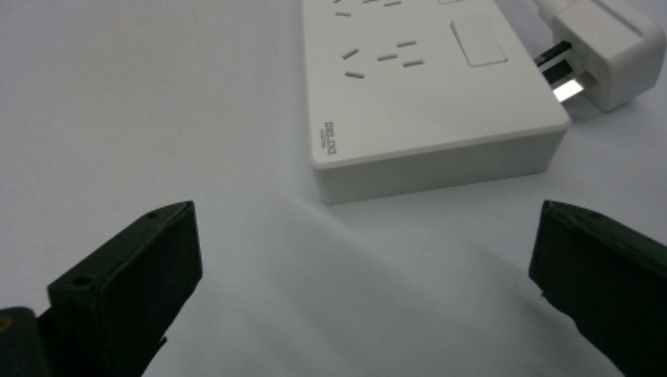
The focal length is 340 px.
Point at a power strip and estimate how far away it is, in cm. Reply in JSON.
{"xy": [436, 112], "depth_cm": 11.9}
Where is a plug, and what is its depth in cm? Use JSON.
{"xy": [614, 38], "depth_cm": 11.4}
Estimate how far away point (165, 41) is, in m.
0.220
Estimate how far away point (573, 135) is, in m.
0.134
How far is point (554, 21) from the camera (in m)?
0.131
